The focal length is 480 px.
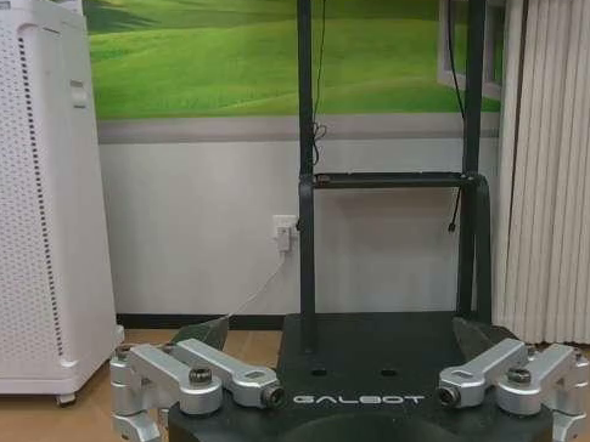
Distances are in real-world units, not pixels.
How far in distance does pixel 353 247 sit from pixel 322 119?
1.491 ft

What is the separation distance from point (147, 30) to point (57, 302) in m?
0.910

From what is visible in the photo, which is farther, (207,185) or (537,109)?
(207,185)

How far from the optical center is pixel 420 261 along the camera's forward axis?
1.664 m

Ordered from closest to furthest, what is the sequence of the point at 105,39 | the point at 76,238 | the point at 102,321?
the point at 76,238 → the point at 102,321 → the point at 105,39

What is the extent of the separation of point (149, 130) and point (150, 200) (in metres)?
0.246

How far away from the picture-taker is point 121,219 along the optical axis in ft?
5.680

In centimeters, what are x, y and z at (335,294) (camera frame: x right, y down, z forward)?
(14.6, 26.5, 171.6)

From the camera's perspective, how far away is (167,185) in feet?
5.540

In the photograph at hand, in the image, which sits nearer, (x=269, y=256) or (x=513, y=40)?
(x=513, y=40)

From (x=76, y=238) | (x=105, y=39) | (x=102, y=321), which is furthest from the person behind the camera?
(x=105, y=39)

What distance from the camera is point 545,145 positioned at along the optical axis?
1398 mm

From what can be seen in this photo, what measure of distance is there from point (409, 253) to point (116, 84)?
1158 mm

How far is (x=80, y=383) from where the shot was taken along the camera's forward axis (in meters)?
1.318

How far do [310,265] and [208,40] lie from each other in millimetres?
813

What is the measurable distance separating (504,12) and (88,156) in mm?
1328

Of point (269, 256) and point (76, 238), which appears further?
point (269, 256)

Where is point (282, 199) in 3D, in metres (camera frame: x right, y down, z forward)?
(-0.041, -0.074, 1.662)

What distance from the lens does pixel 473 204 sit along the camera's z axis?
147.8cm

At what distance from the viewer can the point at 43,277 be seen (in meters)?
1.225

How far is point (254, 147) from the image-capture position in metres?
1.632

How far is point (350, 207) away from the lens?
1644mm

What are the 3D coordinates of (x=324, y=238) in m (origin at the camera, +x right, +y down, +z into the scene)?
(0.104, 0.062, 1.677)
